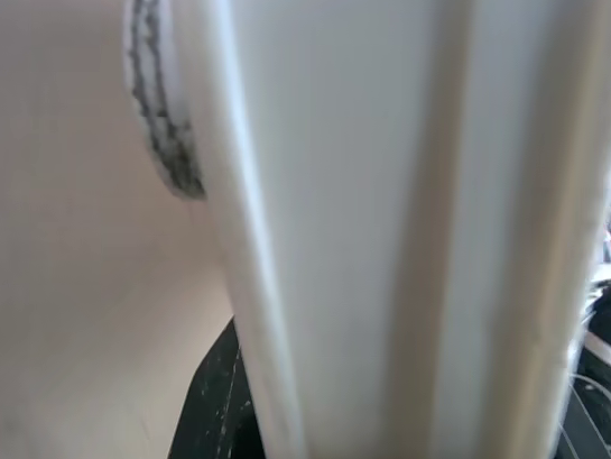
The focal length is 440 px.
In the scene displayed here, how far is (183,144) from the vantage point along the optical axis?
60 millimetres

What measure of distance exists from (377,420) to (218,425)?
0.021m

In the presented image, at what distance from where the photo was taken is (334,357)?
2.11 inches

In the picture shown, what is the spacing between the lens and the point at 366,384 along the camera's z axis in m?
0.054

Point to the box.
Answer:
[406, 230]

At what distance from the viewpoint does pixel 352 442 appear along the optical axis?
0.181ft

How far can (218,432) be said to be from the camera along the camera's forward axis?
5.7 cm

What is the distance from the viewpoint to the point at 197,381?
0.066 metres

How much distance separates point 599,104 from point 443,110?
1.7 centimetres

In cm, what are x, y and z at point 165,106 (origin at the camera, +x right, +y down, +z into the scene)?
(-1.8, -1.6, 5.8)

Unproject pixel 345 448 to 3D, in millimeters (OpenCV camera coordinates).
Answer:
(5, 28, 55)

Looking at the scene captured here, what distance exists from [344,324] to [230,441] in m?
0.021

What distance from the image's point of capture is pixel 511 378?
2.13 inches

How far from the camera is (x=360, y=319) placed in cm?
5.3
